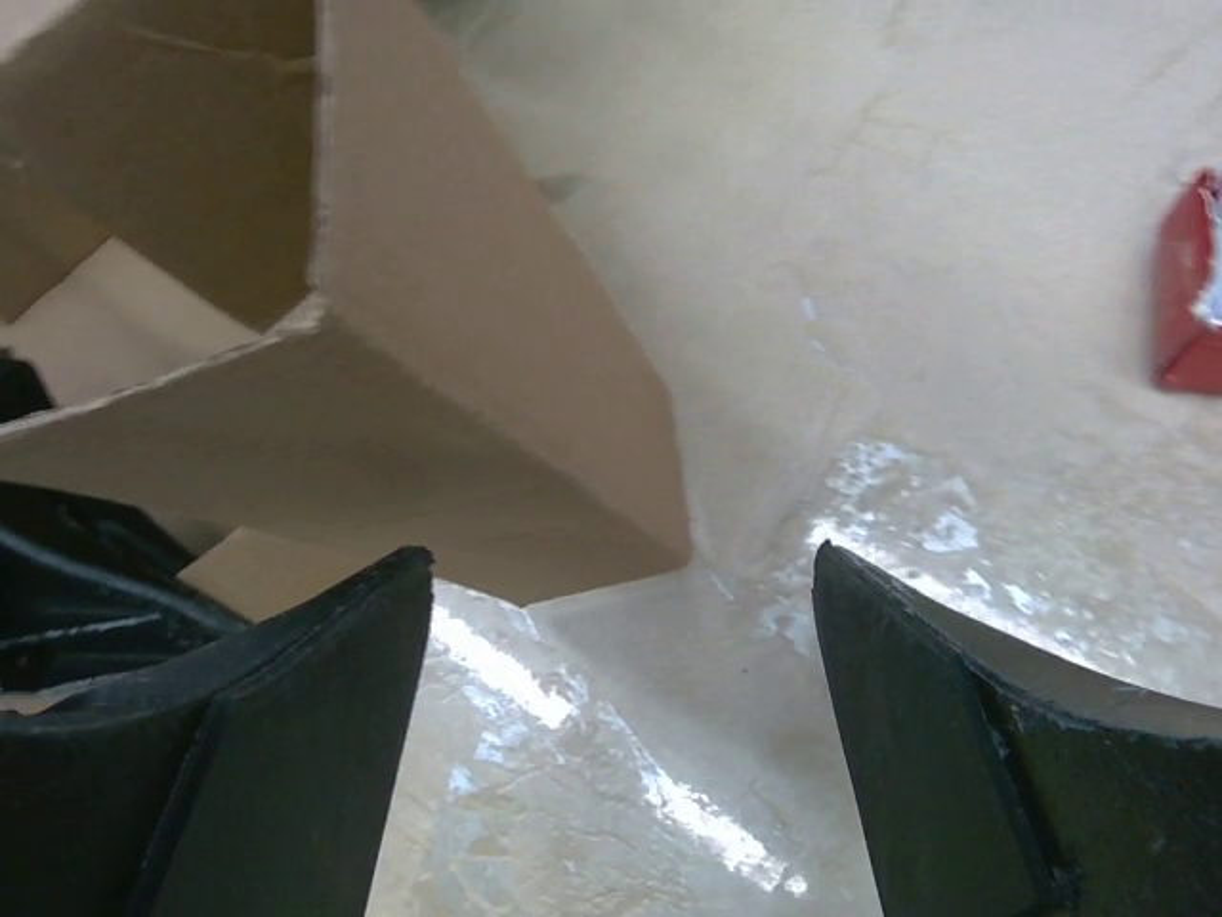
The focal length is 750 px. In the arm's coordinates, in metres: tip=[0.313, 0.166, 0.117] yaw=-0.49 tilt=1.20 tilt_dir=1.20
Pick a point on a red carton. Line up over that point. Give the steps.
Red carton: at (1190, 287)
Spot straight below the gripper: (716, 615)
Error right in the picture ≈ 0.135 m
Error up in the picture ≈ 0.076 m
Picture right, in the arm's axes = (cos(yaw), sin(yaw)) = (cos(-0.49), sin(-0.49)) = (0.882, -0.471)
Picture up, in the arm's axes = (-sin(yaw), cos(yaw)) = (0.471, 0.882)
Move = error right × picture right + error up × picture up = 0.135 × (0.882, -0.471) + 0.076 × (0.471, 0.882) = (0.155, 0.003) m
Goal = tip + move = (0.313, 0.166) + (0.155, 0.003) = (0.468, 0.169) m
Distance to move = √(0.155² + 0.003²) = 0.155 m
Lined up before the move (within 0.02 m)? 0.155 ≥ 0.02, so no
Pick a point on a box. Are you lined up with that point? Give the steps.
Box: at (417, 371)
Spot straight below the gripper: (716, 615)
Error right in the picture ≈ -0.006 m
Error up in the picture ≈ 0.014 m
Picture right, in the arm's axes = (cos(yaw), sin(yaw)) = (cos(-0.49), sin(-0.49)) = (0.882, -0.471)
Picture up, in the arm's axes = (-sin(yaw), cos(yaw)) = (0.471, 0.882)
Move = error right × picture right + error up × picture up = -0.006 × (0.882, -0.471) + 0.014 × (0.471, 0.882) = (0.001, 0.015) m
Goal = tip + move = (0.313, 0.166) + (0.001, 0.015) = (0.314, 0.181) m
Distance to move = √(0.001² + 0.015²) = 0.015 m
Lined up (within 0.02 m)? 0.015 < 0.02, so yes
